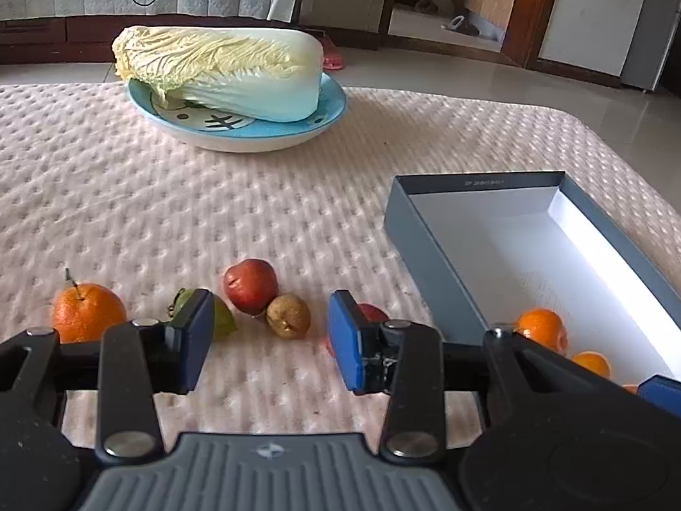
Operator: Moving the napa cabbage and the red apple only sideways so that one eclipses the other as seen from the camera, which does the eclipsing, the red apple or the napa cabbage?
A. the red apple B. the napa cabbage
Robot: A
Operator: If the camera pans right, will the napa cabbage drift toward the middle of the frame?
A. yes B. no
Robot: B
